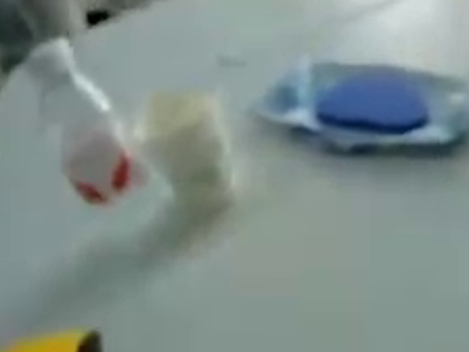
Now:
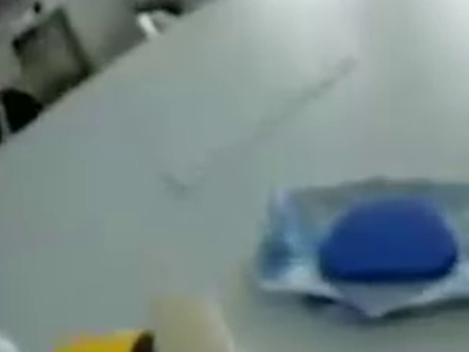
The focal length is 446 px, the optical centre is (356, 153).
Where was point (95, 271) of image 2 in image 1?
[138, 108]
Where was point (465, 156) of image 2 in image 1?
[464, 66]
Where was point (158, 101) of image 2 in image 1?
[229, 9]
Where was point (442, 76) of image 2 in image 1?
[468, 17]
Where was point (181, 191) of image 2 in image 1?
[228, 64]
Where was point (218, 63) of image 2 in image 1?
out of view
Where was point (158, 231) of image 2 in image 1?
[200, 87]
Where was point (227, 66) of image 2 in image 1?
out of view
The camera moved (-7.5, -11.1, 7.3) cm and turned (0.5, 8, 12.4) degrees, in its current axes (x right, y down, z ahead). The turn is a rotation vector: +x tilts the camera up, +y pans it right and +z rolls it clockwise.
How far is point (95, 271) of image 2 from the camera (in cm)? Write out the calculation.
Same point in image 1: (138, 108)
Lens distortion: too large to triangulate
Estimated depth ≈ 41.0 cm
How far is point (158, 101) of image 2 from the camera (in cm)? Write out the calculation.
Same point in image 1: (229, 9)
Lens distortion: too large to triangulate
Estimated depth ≈ 67.3 cm
